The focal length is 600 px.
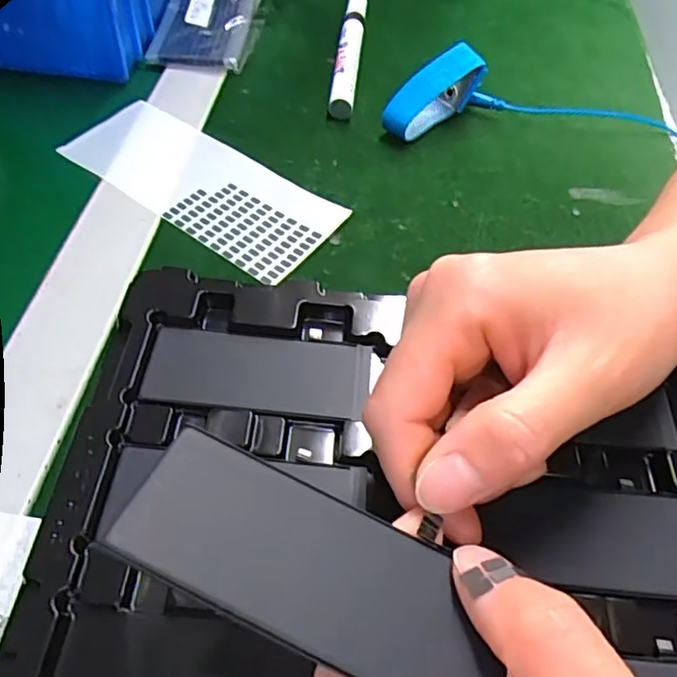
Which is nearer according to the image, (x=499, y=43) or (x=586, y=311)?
(x=586, y=311)

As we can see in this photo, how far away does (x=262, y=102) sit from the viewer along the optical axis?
1.231 ft

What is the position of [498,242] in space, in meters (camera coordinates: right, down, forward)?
(0.086, -0.051, 0.320)

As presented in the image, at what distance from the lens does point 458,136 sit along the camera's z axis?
37.3cm

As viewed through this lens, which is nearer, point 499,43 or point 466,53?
point 466,53

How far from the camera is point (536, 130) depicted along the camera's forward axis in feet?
1.254

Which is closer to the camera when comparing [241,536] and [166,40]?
[241,536]

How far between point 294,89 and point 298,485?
30.7 centimetres

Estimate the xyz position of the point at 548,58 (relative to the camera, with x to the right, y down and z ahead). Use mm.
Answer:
(153, -204, 437)

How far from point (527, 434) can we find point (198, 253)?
0.660 feet

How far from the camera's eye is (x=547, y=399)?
0.154 meters

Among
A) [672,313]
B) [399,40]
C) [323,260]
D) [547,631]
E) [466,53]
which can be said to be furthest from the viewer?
[399,40]

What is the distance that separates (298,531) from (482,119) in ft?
1.050

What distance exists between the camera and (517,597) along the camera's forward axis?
0.431 feet

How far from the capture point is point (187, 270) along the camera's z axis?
0.280 m

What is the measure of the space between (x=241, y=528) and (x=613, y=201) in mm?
301

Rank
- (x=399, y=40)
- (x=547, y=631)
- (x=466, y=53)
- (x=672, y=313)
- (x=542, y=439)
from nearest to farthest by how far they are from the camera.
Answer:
(x=547, y=631) < (x=542, y=439) < (x=672, y=313) < (x=466, y=53) < (x=399, y=40)

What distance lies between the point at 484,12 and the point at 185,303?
366mm

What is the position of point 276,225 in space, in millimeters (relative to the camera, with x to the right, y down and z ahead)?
(-32, -59, 313)

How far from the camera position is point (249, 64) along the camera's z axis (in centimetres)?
39.5

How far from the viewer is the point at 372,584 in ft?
0.462

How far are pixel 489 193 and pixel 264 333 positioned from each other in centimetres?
16.3

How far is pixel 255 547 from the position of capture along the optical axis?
138mm
